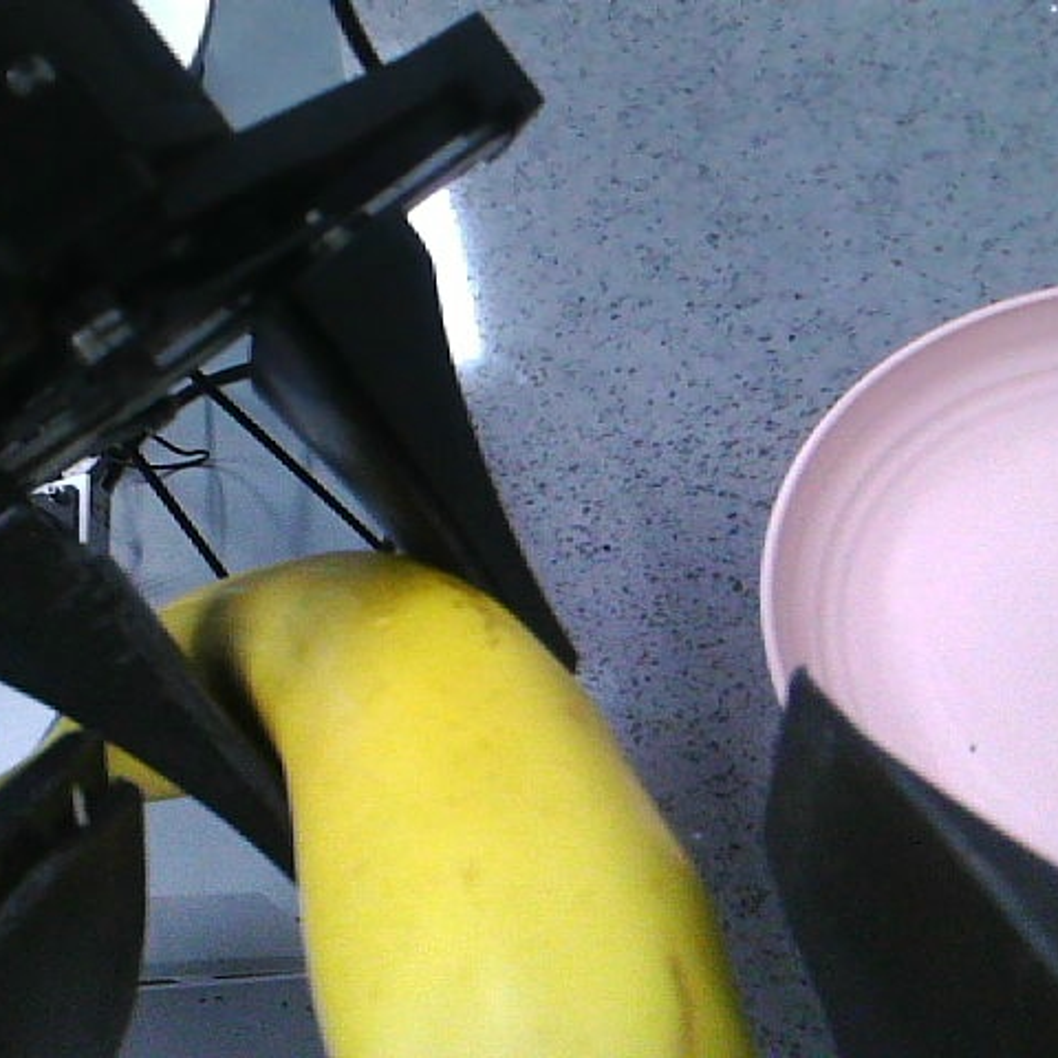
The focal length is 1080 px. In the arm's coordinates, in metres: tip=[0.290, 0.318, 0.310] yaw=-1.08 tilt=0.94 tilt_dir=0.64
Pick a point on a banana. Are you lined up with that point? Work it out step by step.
Banana: at (508, 904)
Going straight down, the gripper lands at: (452, 801)
Gap right in the picture ~ 0.009 m
Gap up in the picture ~ -0.015 m
Picture right, in the arm's axes = (cos(yaw), sin(yaw)) = (cos(-1.08), sin(-1.08)) = (0.471, -0.882)
Picture up, in the arm's axes = (-sin(yaw), cos(yaw)) = (0.882, 0.471)
Move = gap right * picture right + gap up * picture up = 0.009 * (0.471, -0.882) + (-0.015) * (0.882, 0.471) = (-0.009, -0.015) m
New position = tip + move = (0.290, 0.318) + (-0.009, -0.015) = (0.281, 0.303) m
Distance to move = sqrt((-0.009)**2 + (-0.015)**2) = 0.017 m
Lined up (within 0.02 m)? 0.017 < 0.02, so yes
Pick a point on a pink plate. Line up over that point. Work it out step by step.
Pink plate: at (948, 578)
Going straight down, the gripper lands at: (452, 801)
Gap right in the picture ~ 0.105 m
Gap up in the picture ~ 0.108 m
Picture right, in the arm's axes = (cos(yaw), sin(yaw)) = (cos(-1.08), sin(-1.08)) = (0.471, -0.882)
Picture up, in the arm's axes = (-sin(yaw), cos(yaw)) = (0.882, 0.471)
Move = gap right * picture right + gap up * picture up = 0.105 * (0.471, -0.882) + 0.108 * (0.882, 0.471) = (0.145, -0.042) m
New position = tip + move = (0.290, 0.318) + (0.145, -0.042) = (0.435, 0.276) m
Distance to move = sqrt(0.145**2 + (-0.042)**2) = 0.151 m
Lined up already (within 0.02 m)? 0.151 >= 0.02, so no
